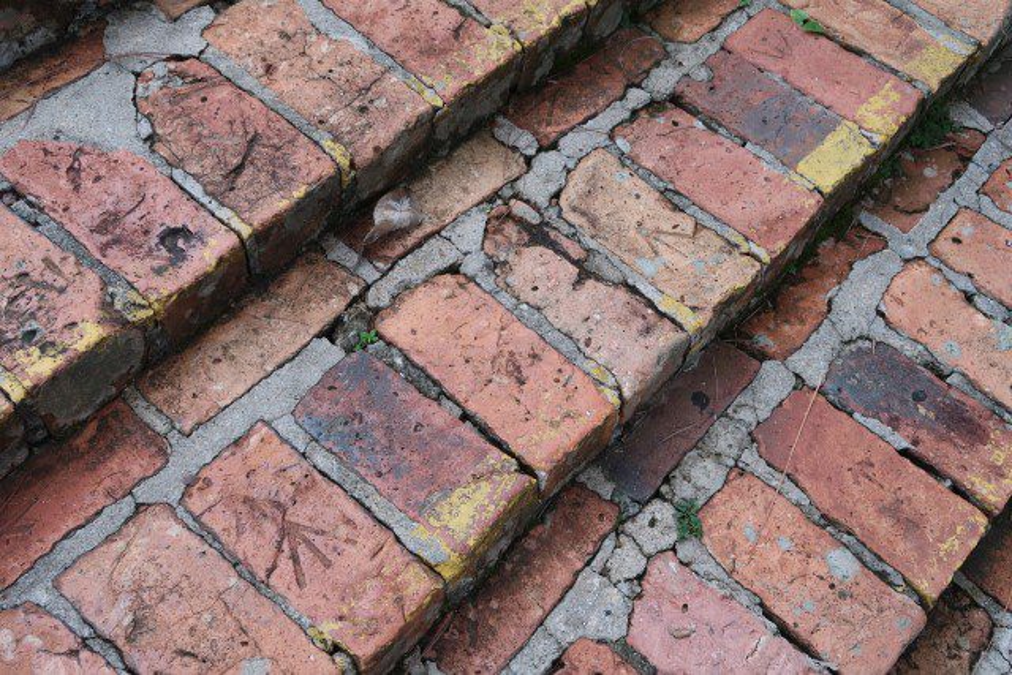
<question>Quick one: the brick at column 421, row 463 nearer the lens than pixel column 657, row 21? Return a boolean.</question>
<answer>true</answer>
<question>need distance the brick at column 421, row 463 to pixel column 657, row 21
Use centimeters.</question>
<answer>about 57.0 centimeters</answer>
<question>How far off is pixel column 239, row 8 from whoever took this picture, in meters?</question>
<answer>about 1.360 meters</answer>
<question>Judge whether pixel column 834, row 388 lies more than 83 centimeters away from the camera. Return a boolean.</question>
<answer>true</answer>
